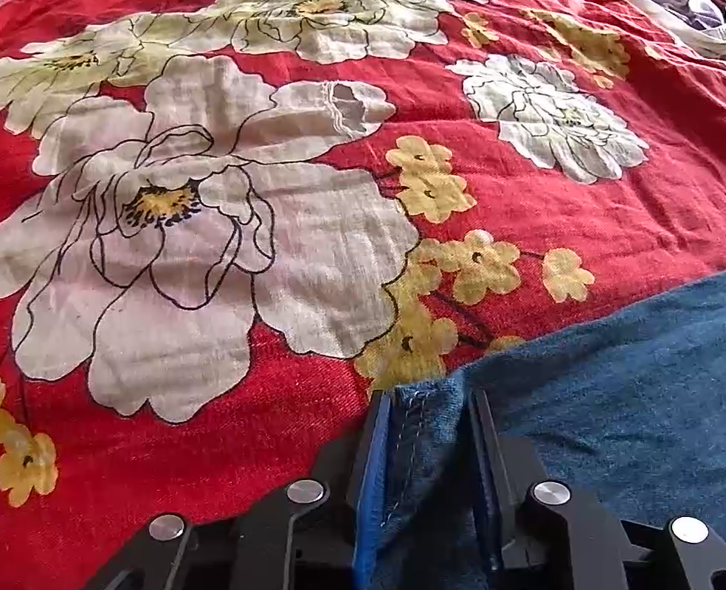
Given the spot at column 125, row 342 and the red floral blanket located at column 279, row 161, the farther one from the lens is the red floral blanket located at column 279, row 161.
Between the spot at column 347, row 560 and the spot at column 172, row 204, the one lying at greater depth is the spot at column 172, row 204.
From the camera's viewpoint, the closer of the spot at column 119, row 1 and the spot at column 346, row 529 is the spot at column 346, row 529.
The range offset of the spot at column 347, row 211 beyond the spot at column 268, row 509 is 7.8 cm.
